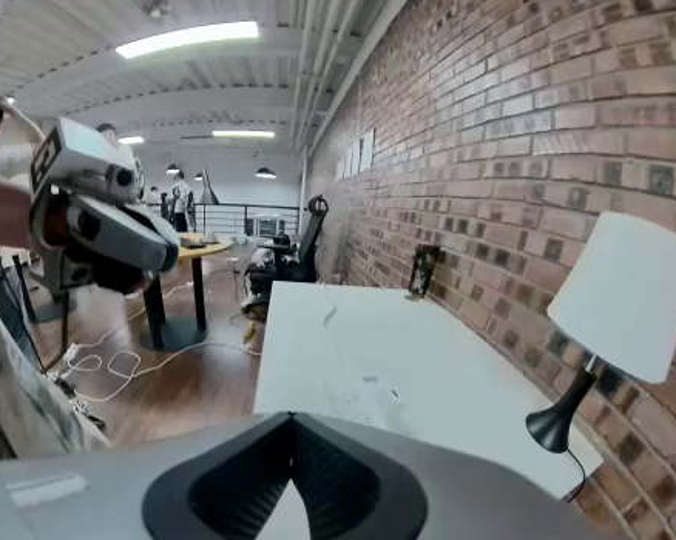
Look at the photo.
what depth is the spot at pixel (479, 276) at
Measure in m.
0.680 m
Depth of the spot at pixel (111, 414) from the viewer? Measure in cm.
72.6 cm
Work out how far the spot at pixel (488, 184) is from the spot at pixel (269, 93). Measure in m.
4.230 m
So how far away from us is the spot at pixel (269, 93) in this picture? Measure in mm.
3456 mm
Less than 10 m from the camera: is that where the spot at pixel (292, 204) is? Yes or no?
Yes
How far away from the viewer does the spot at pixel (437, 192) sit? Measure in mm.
911 mm
